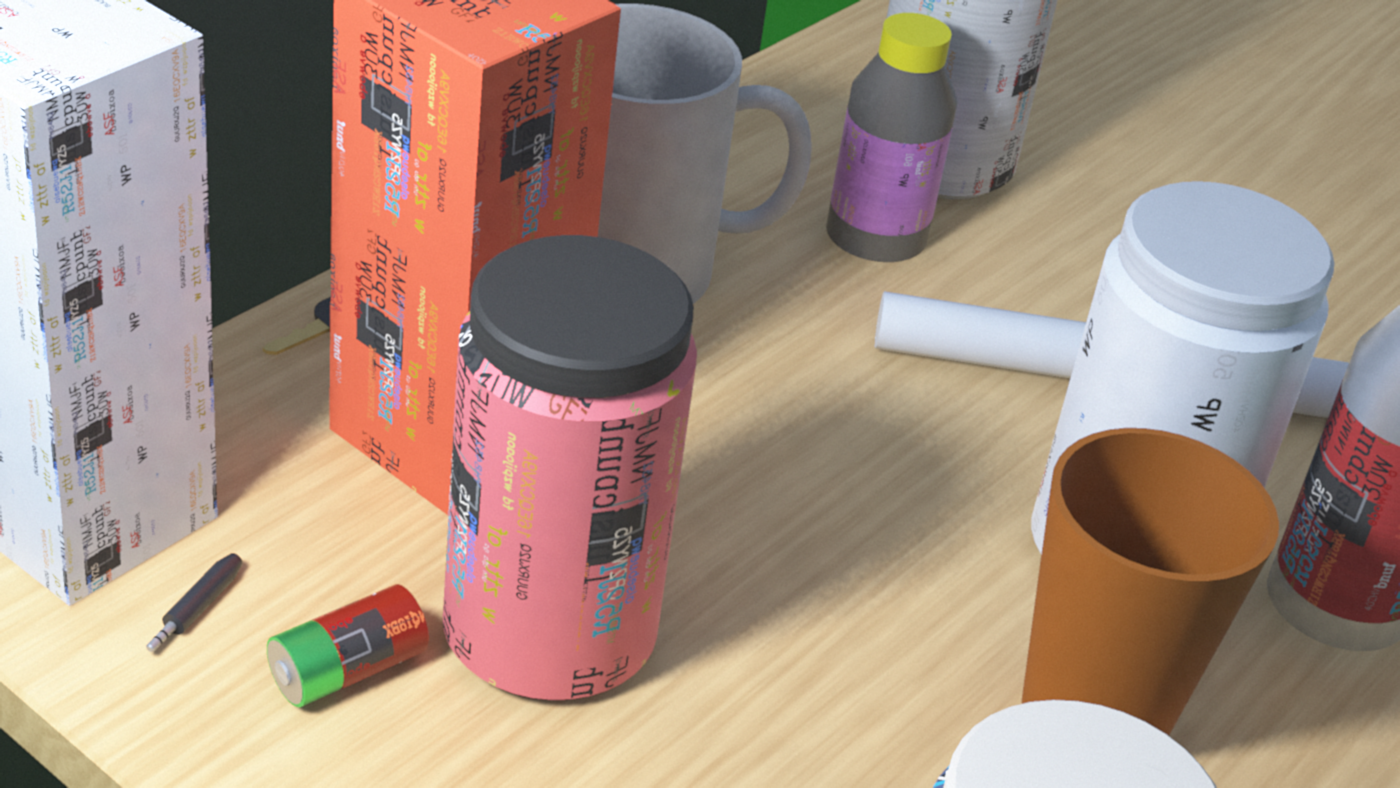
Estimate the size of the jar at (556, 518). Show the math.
True size: about 16.2 cm
Edge pixels: (534, 697), (592, 236)
Size in the image = sqrt((592 - 534)^2 + (697 - 236)^2) = 465 px
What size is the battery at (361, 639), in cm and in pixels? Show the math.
True size: about 5.5 cm
Edge pixels: (273, 677), (422, 613)
Size in the image = sqrt((422 - 273)^2 + (677 - 613)^2) = 162 px
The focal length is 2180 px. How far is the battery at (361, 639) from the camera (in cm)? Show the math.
Distance = focal length * true size / size in the image = 2180 * 5.5 / 162 = 74.0 cm
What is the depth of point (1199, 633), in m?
0.72
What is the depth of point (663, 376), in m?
0.69
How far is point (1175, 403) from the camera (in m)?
0.77
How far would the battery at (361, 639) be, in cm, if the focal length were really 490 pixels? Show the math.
Distance = focal length * true size / size in the image = 490 * 5.5 / 162 = 16.6 cm
